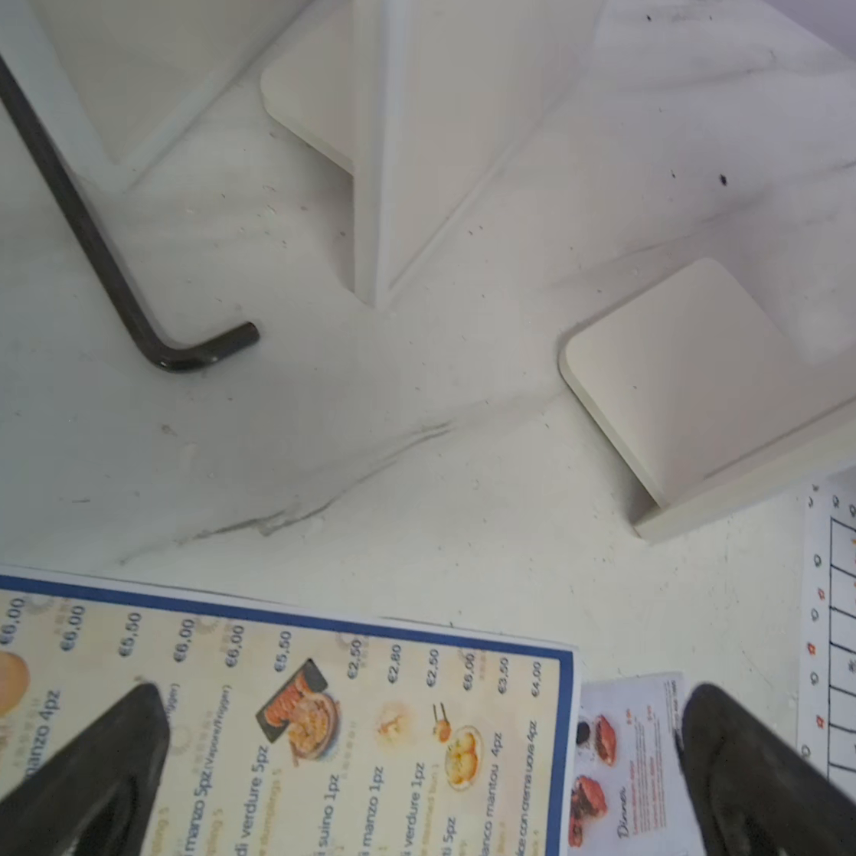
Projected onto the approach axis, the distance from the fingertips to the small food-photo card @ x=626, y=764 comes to 8.8cm.
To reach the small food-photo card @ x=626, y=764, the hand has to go right.
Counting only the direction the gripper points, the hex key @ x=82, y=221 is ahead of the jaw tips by 14.7cm.
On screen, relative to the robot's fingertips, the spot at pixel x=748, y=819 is lower.
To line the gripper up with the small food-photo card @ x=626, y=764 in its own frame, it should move 9.2cm to the right and 16.0cm down.
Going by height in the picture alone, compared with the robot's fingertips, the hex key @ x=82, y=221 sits higher.
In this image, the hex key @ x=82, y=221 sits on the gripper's left.
